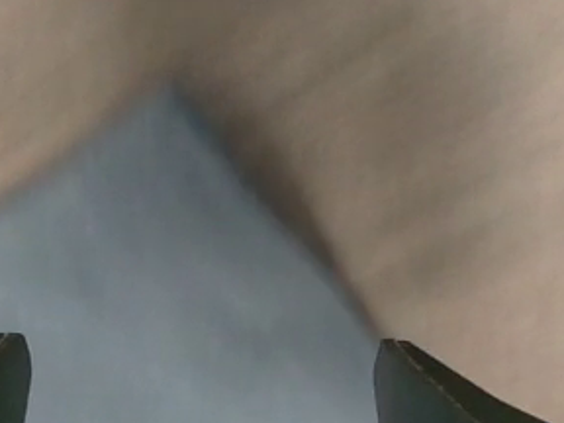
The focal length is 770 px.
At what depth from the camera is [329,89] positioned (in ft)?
0.517

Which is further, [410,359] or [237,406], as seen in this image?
[237,406]

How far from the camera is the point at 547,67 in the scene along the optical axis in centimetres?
15.0

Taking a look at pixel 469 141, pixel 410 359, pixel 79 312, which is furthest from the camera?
pixel 79 312

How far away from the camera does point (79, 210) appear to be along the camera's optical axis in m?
0.175

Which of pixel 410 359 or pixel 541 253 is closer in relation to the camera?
pixel 410 359

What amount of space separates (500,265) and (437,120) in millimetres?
33

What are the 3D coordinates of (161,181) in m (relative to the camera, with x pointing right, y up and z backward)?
(-0.027, 0.007, -0.169)

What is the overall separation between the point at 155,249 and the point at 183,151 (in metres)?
0.024

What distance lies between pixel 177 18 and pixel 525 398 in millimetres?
111

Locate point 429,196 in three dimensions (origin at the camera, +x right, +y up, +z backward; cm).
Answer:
(3.0, 0.3, -16.1)

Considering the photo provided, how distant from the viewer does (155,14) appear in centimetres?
15.8

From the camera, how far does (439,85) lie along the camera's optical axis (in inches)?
6.06

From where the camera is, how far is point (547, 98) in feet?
0.498

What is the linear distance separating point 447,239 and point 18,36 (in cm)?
10.1

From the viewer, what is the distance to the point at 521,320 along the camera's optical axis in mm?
166

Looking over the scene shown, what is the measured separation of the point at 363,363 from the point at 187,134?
65mm

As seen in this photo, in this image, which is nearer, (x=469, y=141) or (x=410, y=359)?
(x=410, y=359)

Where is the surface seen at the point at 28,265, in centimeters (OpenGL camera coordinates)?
(-6.2, -1.3, -18.2)

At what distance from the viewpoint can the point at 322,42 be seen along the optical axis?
155 millimetres

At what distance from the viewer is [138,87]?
16.4 centimetres

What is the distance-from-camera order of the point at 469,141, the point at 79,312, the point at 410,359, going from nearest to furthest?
the point at 410,359 < the point at 469,141 < the point at 79,312
